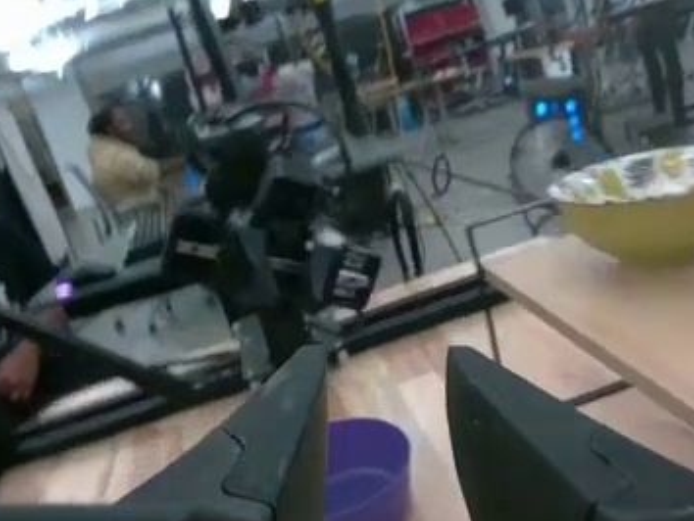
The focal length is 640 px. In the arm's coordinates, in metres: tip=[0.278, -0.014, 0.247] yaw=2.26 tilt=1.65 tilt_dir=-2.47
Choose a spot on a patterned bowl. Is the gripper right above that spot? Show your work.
Patterned bowl: at (651, 202)
Spot straight below the gripper: below the image
Offset right in the image ~ 0.163 m
Offset up in the image ~ 0.249 m
Image right, in the arm's axes = (cos(yaw), sin(yaw)) = (cos(2.26), sin(2.26)) = (-0.636, 0.772)
Image up, in the arm's axes = (-sin(yaw), cos(yaw)) = (-0.772, -0.636)
Move = offset right * image right + offset up * image up = 0.163 * (-0.636, 0.772) + 0.249 * (-0.772, -0.636) = (-0.296, -0.033) m
Target = tip + move = (0.278, -0.014) + (-0.296, -0.033) = (-0.018, -0.047) m
Distance to move = sqrt((-0.296)**2 + (-0.033)**2) = 0.298 m
Lined up (within 0.02 m)? 0.298 >= 0.02, so no
